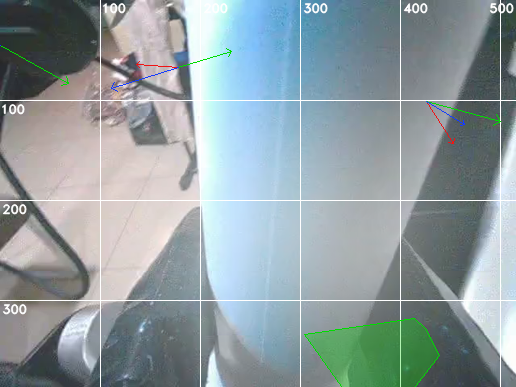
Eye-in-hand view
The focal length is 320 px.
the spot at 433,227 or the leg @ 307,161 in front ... The leg @ 307,161.
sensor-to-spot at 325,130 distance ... 45 millimeters.
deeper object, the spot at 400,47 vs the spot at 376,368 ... The spot at 376,368.
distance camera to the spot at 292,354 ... 70 millimeters.
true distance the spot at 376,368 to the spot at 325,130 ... 60 millimeters.
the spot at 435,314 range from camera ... 61 millimeters.
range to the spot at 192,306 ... 66 millimeters.
